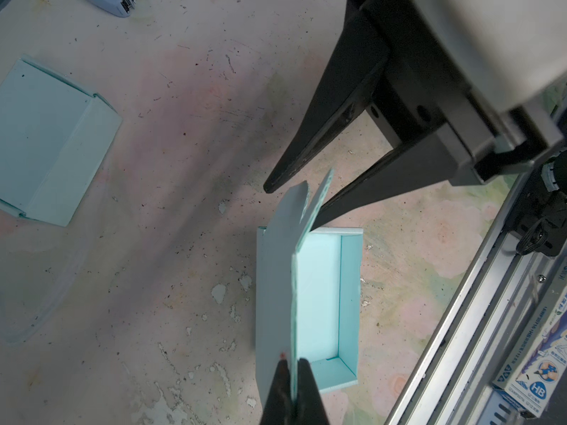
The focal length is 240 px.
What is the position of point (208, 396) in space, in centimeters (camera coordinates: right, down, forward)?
(-8.9, 20.6, 27.3)

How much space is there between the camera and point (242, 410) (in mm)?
270

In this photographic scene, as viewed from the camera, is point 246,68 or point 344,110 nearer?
point 344,110

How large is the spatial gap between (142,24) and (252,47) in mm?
155

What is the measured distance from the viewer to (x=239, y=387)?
27.4cm

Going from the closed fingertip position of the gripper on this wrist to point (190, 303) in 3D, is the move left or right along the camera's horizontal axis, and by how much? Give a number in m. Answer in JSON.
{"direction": "left", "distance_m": 0.117}

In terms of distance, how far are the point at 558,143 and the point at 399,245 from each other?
0.763ft

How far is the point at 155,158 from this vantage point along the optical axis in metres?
0.33

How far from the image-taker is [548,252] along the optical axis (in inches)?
11.42

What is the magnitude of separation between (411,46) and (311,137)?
0.05 m

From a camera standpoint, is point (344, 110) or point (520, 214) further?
point (520, 214)

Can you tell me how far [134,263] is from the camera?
0.992 ft

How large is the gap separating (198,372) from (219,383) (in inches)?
1.07

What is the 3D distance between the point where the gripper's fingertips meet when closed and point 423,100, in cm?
11.2

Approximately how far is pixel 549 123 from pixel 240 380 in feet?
1.07

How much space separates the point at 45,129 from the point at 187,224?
0.18m

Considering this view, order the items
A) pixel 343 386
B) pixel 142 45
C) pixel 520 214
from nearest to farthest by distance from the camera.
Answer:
1. pixel 343 386
2. pixel 520 214
3. pixel 142 45

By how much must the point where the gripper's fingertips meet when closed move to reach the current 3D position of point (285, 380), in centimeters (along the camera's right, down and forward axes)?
(-0.2, -0.5, -1.3)

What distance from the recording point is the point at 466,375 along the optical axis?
0.28 meters

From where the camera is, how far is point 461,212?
31.0cm

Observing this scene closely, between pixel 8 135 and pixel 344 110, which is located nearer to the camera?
pixel 344 110

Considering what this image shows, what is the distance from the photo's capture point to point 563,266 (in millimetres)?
286

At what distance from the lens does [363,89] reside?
0.348ft

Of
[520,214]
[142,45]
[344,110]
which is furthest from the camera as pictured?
[142,45]

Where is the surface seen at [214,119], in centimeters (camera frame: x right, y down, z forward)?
(-9.3, -11.5, 33.6)

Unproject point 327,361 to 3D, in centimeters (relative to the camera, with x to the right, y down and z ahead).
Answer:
(5.0, 15.9, 25.8)

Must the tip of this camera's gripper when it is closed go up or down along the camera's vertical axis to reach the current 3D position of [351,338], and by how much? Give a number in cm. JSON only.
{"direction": "down", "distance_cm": 7.1}
